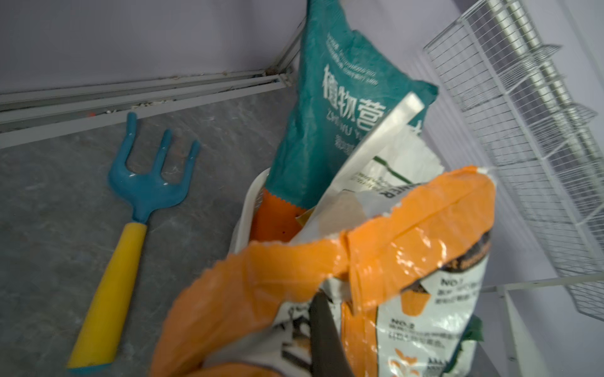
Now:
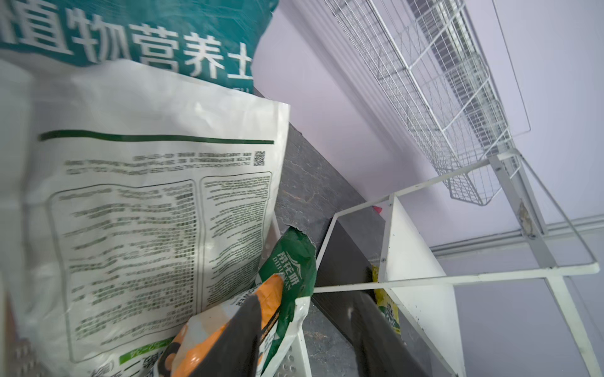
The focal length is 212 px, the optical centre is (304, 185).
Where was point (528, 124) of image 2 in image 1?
out of view
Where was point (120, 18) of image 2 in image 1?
[356, 94]
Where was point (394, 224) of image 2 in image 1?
[513, 322]
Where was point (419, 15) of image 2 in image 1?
[532, 120]
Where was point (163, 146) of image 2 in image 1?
[388, 176]
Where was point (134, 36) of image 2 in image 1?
[359, 105]
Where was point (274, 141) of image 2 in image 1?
hidden
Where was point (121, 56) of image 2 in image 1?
[351, 116]
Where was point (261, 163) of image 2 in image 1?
hidden
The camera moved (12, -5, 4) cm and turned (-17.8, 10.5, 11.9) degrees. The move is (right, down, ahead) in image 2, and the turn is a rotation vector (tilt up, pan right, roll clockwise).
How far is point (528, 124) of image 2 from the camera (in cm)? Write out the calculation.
Match in image 1: out of view, so can't triangulate
Estimated depth: about 45.2 cm
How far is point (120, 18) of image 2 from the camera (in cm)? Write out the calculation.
Match in image 1: (356, 94)
Lens distortion: small, but non-square pixels can throw off triangulation
Estimated depth: about 14.7 cm
